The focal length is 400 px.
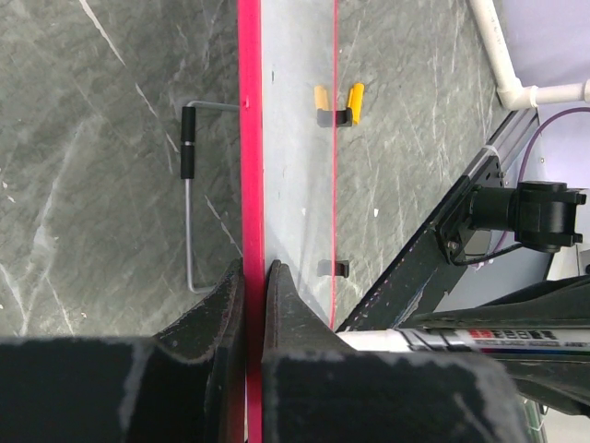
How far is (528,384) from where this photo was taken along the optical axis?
168 millimetres

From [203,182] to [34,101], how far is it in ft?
0.417

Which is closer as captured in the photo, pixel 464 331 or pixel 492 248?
pixel 464 331

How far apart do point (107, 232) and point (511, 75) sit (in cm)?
62.6

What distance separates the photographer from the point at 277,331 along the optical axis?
8.2cm

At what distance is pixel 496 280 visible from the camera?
710mm

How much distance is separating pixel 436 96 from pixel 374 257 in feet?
0.768

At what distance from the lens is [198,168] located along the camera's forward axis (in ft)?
1.041

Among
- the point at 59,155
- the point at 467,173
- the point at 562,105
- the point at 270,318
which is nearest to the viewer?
the point at 270,318

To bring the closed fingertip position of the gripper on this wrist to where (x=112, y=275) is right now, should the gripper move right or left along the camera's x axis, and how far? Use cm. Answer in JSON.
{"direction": "left", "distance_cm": 12.0}

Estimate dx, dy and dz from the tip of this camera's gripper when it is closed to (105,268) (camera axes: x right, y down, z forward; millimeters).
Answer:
(-123, 15, 127)

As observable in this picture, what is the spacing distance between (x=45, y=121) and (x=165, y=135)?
0.262 ft

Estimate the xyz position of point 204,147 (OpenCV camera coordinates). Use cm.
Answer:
(-7.3, -6.0, 31.9)

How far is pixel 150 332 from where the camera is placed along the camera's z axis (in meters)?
0.303

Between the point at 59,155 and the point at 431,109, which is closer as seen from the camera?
the point at 59,155

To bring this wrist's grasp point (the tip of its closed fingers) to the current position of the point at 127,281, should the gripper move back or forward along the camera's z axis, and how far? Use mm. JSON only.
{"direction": "forward", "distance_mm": 139}

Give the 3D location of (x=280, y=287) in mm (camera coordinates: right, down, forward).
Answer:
(-4, 19, 113)

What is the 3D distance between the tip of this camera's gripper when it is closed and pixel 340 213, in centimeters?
29.3

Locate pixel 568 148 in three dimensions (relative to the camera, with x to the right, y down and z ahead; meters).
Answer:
(0.515, -0.138, 0.765)

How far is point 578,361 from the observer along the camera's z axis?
0.139 meters

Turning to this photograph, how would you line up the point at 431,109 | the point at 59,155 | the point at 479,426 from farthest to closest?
the point at 431,109 → the point at 59,155 → the point at 479,426

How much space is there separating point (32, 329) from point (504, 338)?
270 mm

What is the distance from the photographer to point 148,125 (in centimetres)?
28.7

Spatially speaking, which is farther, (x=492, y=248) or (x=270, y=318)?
(x=492, y=248)

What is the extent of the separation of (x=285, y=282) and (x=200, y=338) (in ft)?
0.140

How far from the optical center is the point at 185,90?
0.303m

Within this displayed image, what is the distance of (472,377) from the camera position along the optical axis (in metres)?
0.033
